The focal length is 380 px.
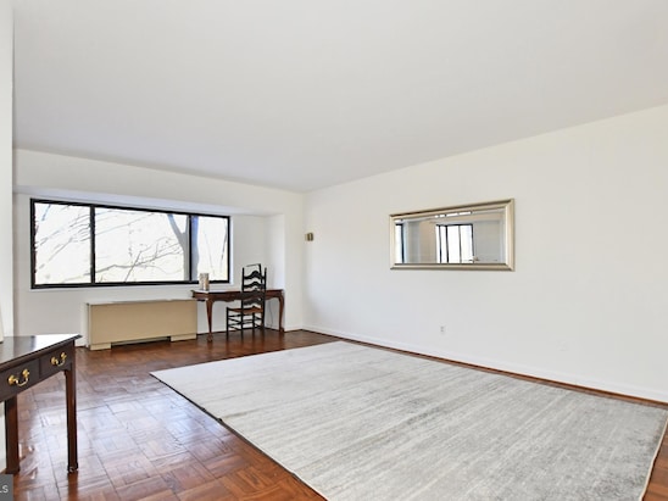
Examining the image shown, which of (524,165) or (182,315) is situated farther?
(182,315)

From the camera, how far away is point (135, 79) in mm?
2606

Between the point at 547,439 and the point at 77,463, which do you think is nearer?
the point at 77,463

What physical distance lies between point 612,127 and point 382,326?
3.39 meters

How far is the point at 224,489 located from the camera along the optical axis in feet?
6.04

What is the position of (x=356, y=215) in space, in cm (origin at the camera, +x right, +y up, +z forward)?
(34, 54, 578)

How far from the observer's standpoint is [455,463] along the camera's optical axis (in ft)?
6.82

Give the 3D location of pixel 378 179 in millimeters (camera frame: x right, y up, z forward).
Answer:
(634, 1018, 5473)

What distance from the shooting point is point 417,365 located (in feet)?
13.7

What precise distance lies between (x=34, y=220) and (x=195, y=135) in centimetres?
285

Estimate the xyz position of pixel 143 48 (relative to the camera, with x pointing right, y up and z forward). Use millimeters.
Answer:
(-1141, 1208, 2223)

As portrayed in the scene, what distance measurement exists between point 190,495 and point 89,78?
8.82 feet

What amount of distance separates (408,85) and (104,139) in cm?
309

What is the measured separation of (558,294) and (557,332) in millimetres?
364

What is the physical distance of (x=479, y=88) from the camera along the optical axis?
9.29 feet

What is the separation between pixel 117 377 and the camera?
3727 mm

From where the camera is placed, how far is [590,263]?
3.54 metres

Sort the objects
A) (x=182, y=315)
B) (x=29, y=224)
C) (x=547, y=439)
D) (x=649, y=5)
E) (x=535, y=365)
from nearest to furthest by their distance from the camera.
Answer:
(x=649, y=5), (x=547, y=439), (x=535, y=365), (x=29, y=224), (x=182, y=315)

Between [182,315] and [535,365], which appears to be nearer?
[535,365]

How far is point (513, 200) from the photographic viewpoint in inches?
160

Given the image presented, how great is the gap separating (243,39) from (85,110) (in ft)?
5.92

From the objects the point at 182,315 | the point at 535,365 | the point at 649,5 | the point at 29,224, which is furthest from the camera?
the point at 182,315

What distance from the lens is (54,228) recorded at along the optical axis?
5.02 m
